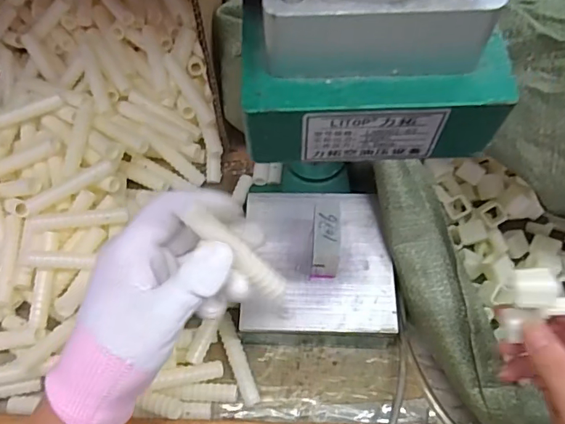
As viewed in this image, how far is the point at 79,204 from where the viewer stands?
42.3 centimetres

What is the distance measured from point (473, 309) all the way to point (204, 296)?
0.707 feet

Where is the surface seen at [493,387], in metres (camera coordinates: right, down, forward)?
(0.151, 0.126, 0.355)

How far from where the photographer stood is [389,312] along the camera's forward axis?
1.243ft

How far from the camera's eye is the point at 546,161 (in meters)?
0.331

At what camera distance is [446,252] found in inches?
15.13

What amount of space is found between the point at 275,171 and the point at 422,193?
0.150 metres

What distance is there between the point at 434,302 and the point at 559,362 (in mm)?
102

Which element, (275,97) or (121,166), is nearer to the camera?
(275,97)

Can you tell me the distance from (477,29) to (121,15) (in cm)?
41.5

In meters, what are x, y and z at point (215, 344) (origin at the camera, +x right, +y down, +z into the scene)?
(-0.056, 0.112, 0.412)

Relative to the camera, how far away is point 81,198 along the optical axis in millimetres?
422

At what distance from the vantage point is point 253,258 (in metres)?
0.282

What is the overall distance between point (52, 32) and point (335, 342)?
1.387 feet

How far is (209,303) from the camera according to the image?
0.935 feet

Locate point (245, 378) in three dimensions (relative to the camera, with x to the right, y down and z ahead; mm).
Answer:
(-30, 134, 393)

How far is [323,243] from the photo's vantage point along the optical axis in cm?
35.9

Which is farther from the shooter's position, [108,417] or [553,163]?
[553,163]

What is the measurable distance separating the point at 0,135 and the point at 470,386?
18.02 inches

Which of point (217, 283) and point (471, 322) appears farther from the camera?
point (471, 322)

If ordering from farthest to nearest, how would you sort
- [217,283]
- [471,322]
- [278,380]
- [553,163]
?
1. [278,380]
2. [471,322]
3. [553,163]
4. [217,283]

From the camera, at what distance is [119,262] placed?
0.261m

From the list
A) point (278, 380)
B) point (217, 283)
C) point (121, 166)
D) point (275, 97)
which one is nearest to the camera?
point (275, 97)
